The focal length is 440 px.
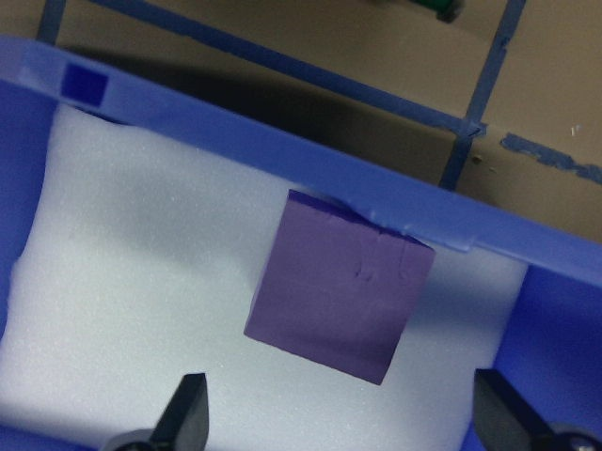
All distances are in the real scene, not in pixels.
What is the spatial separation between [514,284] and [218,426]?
17.6 cm

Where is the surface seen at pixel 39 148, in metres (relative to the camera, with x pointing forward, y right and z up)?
(0.210, -0.128, 0.037)

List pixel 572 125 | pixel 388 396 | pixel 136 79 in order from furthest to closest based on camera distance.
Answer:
pixel 572 125, pixel 388 396, pixel 136 79

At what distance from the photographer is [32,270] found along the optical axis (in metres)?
0.219

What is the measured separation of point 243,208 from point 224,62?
0.280 ft

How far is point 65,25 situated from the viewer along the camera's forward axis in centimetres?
23.3

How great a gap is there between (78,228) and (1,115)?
0.198 ft

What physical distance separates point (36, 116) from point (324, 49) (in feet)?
0.490

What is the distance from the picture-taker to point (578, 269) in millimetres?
126

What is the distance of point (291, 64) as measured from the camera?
242 mm

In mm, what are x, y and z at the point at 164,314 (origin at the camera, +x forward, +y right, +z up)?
(225, -72, -46)

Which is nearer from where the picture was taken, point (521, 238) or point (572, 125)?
point (521, 238)

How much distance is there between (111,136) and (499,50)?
0.708ft

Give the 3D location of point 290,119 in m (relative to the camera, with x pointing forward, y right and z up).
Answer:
(0.247, -0.008, 0.060)

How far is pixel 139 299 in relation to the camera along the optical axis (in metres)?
0.223

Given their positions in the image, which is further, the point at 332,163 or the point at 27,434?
the point at 27,434

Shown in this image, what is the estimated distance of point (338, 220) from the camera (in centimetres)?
16.3

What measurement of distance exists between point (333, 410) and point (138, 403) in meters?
0.103

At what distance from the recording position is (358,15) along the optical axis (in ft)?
0.789

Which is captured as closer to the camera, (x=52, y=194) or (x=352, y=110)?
(x=52, y=194)

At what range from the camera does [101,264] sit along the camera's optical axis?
8.66 inches

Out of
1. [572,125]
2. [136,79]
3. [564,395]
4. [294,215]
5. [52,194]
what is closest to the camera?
[136,79]

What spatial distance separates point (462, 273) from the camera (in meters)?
0.230
